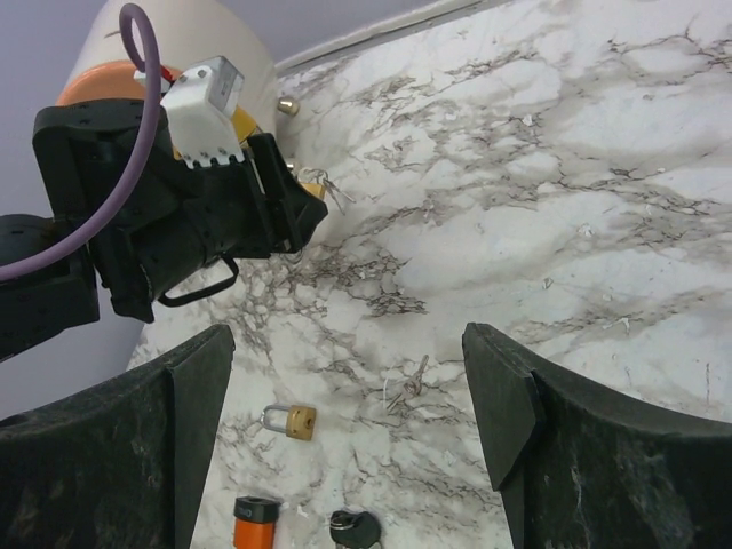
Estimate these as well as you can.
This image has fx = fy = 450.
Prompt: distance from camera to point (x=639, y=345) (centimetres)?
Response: The depth is 27.2 cm.

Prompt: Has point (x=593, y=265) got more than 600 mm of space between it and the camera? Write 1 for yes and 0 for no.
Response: 0

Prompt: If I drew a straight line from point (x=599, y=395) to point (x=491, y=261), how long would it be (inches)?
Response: Roughly 11.1 in.

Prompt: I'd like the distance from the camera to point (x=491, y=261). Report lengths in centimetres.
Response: Looks like 36.0 cm.

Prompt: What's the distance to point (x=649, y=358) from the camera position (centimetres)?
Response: I'd say 26.6 cm.

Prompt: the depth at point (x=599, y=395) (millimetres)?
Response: Looks like 85 mm.

